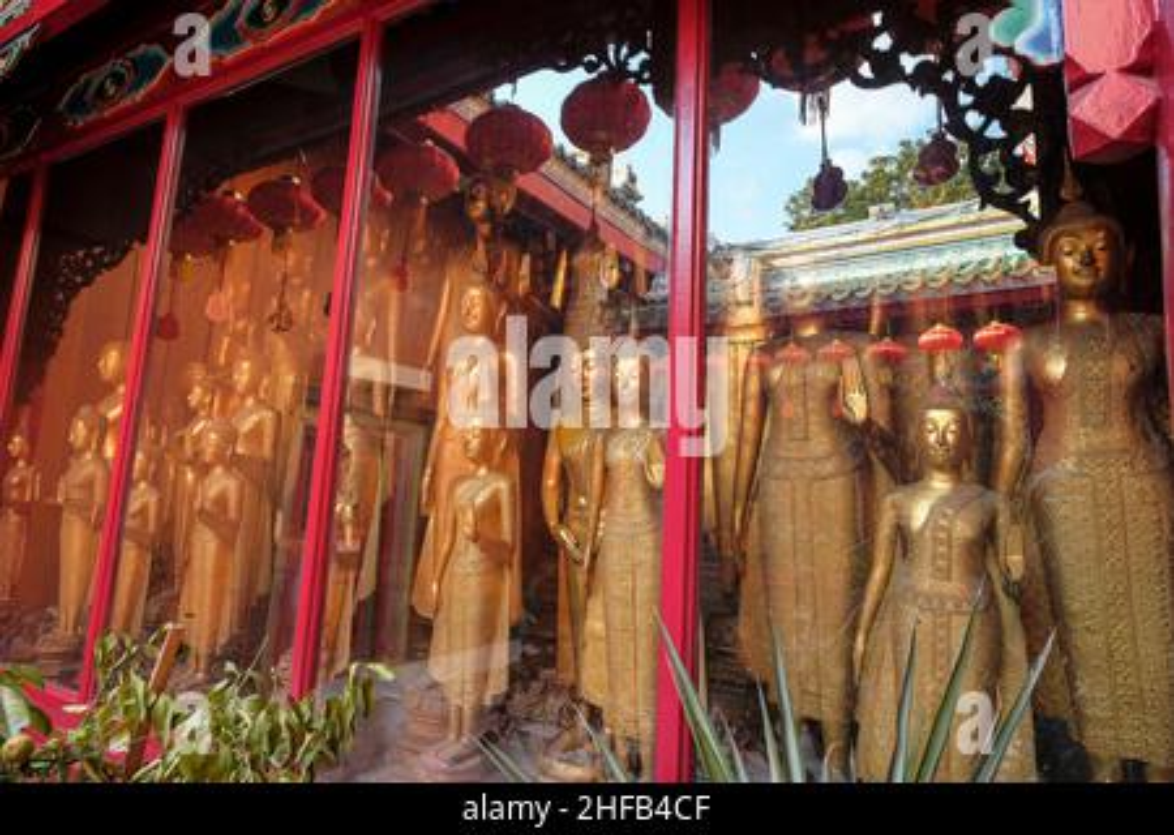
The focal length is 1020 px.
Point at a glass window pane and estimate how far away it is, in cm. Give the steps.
Location: (236, 374)
Opposite edges: (194, 682), (283, 71)
Apparent size = √((283 − 194)² + (682 − 71)²) = 617 px
Real size ≈ 234.9 cm
Depth = focal length × real size ÷ apparent size = 1020 × 234.9 ÷ 617 = 388.3 cm
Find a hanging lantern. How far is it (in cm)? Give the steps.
Location: (283, 223)
Opposite edges: (283, 332), (285, 176)
Apparent size = √((285 − 283)² + (332 − 176)²) = 156 px
Real size ≈ 59.6 cm
Depth = focal length × real size ÷ apparent size = 1020 × 59.6 ÷ 156 = 389.7 cm
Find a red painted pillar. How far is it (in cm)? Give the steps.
Location: (337, 364)
Opposite edges: (296, 698), (374, 19)
Apparent size = √((374 − 296)² + (698 − 19)²) = 683 px
Real size ≈ 219.0 cm
Depth = focal length × real size ÷ apparent size = 1020 × 219.0 ÷ 683 = 327.1 cm
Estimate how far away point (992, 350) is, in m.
2.628
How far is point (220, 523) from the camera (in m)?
3.785
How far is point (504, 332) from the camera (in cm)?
327.1
